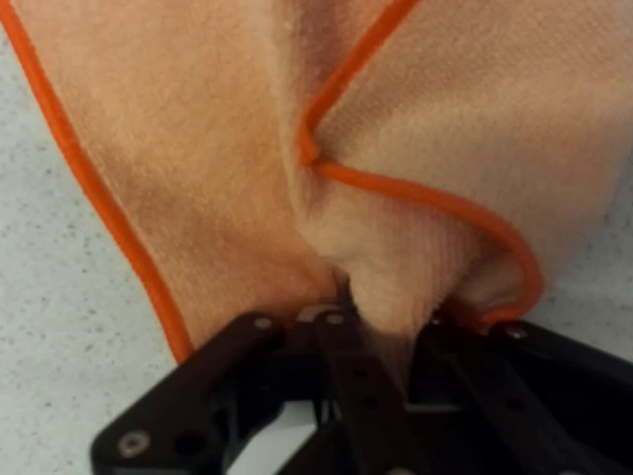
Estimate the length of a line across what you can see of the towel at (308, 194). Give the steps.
Physical size ≈ 16.3 cm
Edges: (86, 194), (612, 194)
Size in the image = 612 - 86 = 526 px
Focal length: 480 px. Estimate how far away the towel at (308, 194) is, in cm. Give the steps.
Depth = focal length · physical size / size in the image = 480 · 16.3 / 526 = 14.9 cm
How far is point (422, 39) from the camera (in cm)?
12.7
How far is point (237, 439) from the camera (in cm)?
10.1
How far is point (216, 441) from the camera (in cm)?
8.8
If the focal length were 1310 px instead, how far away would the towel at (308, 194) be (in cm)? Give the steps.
Depth = focal length · physical size / size in the image = 1310 · 16.3 / 526 = 40.6 cm
